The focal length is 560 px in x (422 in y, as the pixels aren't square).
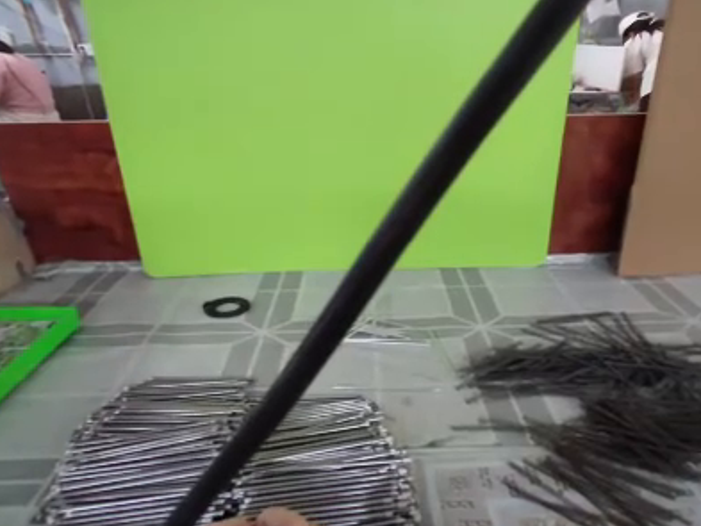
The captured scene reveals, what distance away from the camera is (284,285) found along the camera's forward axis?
0.838 meters

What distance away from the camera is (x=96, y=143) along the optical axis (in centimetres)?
77.4

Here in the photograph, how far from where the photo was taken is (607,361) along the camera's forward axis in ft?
1.893

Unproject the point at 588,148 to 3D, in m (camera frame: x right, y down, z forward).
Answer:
(0.353, -0.226, 0.806)

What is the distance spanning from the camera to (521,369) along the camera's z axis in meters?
0.581

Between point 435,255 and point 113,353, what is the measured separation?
0.485 metres

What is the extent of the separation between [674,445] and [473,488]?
181 millimetres

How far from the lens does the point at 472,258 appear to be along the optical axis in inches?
34.13

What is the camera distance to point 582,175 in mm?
827

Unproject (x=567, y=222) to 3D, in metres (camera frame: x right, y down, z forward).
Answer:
(0.347, -0.085, 0.868)

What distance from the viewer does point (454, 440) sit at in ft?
1.631

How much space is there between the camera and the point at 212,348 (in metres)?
0.666

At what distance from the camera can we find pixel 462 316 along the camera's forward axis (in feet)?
2.358

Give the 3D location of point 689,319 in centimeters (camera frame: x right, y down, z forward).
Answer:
(44.3, 9.9, 70.5)
